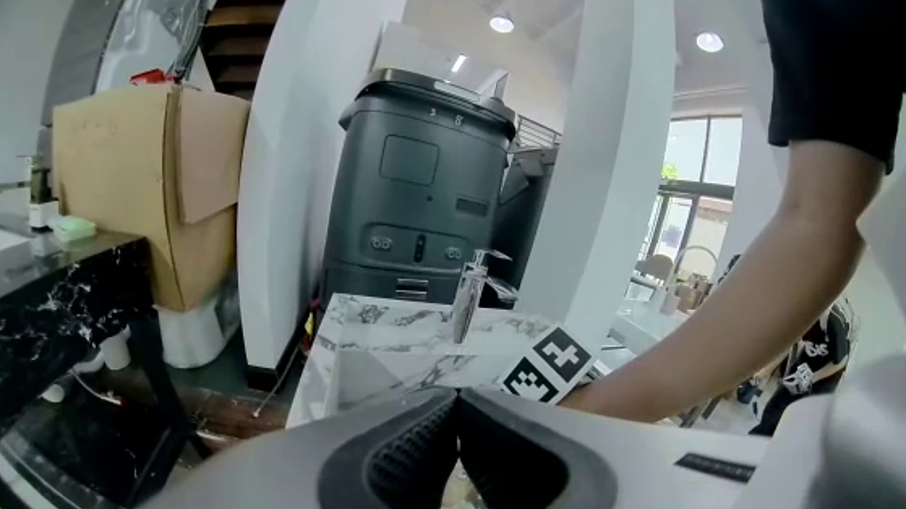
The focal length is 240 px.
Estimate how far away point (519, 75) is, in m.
4.37
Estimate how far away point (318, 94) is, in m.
0.64
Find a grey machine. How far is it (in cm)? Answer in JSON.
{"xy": [423, 200], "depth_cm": 69.9}
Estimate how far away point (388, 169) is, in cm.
64.6
